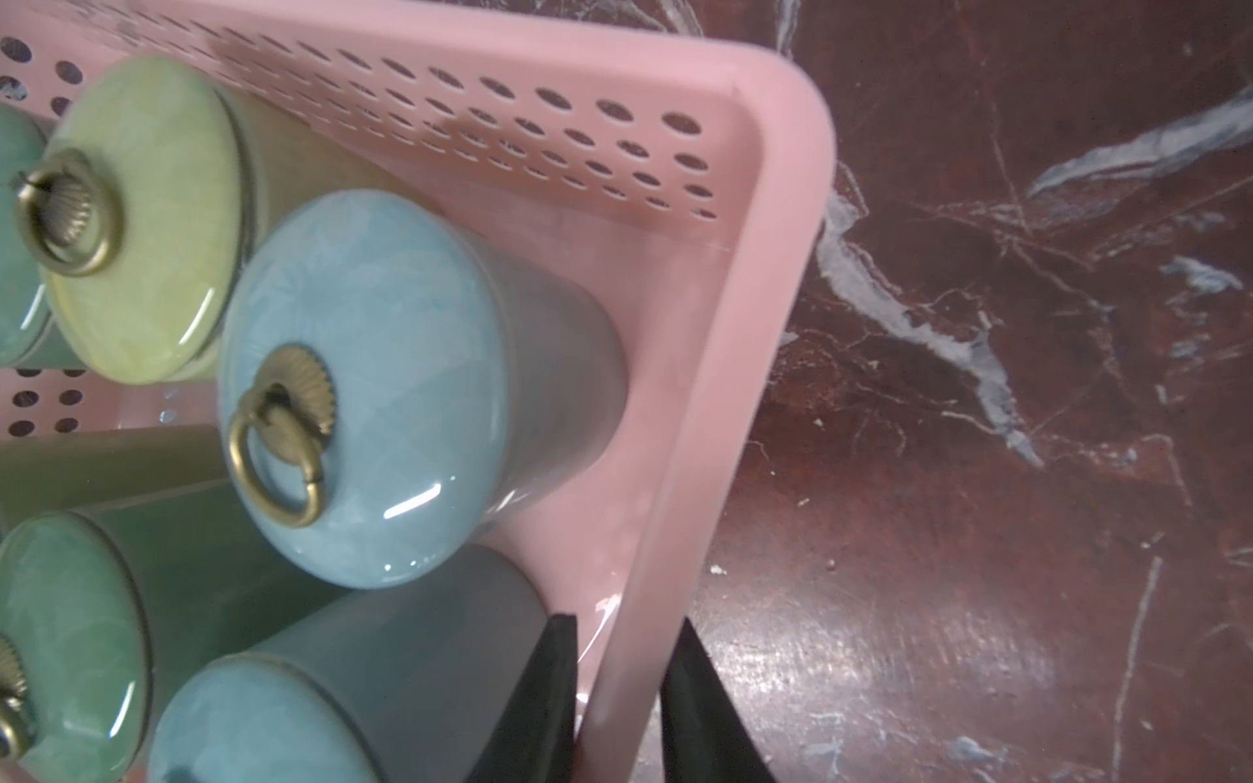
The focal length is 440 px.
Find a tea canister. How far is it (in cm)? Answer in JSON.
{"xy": [424, 370], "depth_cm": 8.3}
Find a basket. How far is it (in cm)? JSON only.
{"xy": [637, 156], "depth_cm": 10.9}
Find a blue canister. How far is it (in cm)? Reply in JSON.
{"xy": [372, 697], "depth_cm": 10.8}
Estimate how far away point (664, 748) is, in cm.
8.0
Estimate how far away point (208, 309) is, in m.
0.10
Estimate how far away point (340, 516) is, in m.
0.09
